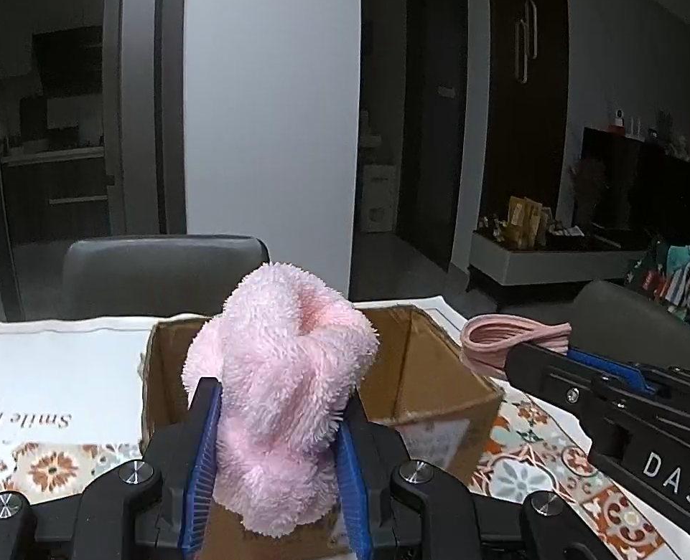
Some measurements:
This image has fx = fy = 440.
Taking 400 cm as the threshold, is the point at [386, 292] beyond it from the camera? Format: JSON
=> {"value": false}
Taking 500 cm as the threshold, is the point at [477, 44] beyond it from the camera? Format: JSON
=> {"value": false}
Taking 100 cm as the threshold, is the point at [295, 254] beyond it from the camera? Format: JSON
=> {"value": true}
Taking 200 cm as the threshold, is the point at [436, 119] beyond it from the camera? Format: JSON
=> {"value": true}
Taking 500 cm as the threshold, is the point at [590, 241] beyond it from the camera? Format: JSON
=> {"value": false}
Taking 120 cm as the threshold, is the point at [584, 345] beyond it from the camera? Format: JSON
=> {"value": false}
